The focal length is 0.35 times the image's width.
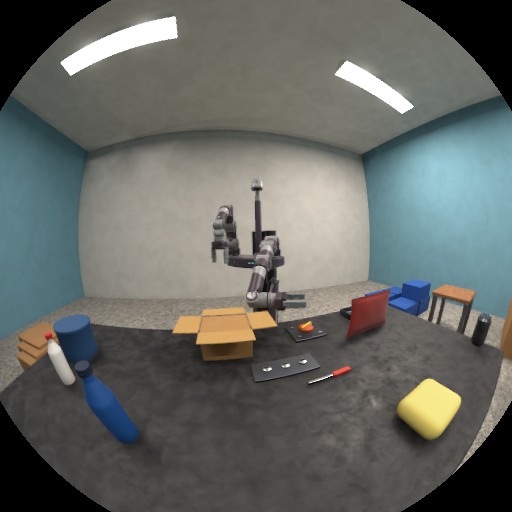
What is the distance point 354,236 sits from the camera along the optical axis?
14.897ft

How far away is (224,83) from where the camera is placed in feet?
6.603

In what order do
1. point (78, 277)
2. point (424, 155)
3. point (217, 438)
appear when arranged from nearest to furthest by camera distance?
point (217, 438) → point (424, 155) → point (78, 277)

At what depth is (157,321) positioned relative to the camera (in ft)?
8.187

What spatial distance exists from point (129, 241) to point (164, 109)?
3.038 meters

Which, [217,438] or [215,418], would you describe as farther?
[215,418]

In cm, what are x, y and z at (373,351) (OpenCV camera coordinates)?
(44.6, 36.2, 50.0)

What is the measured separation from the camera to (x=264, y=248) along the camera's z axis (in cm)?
105.8

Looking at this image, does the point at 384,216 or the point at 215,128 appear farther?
the point at 384,216

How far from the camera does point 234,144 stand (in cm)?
367.9

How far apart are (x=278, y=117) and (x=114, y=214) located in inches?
175.64

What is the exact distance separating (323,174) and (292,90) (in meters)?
2.449

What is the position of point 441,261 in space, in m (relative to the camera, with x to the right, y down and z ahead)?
(4.008, 0.119, 2.317)

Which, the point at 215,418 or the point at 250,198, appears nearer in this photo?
the point at 215,418

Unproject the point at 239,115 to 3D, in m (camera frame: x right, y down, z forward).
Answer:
(-0.365, -3.108, 3.051)

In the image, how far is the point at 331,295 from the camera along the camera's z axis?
3.723 m

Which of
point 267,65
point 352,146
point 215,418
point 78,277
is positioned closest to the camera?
point 215,418

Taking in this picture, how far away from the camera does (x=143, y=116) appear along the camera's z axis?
2418 mm

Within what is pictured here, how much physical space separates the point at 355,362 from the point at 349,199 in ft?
16.417

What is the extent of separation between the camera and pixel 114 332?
622mm

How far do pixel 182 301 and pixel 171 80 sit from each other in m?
4.384

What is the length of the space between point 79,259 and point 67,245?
0.606 metres

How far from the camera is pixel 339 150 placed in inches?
167.56
